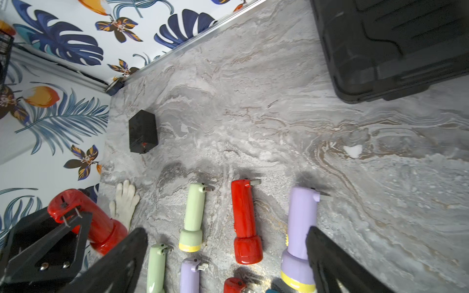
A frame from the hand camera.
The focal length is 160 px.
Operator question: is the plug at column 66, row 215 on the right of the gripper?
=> No
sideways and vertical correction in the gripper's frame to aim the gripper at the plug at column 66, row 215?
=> Left by 20.1 cm, down by 7.7 cm
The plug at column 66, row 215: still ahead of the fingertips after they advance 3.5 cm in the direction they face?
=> Yes
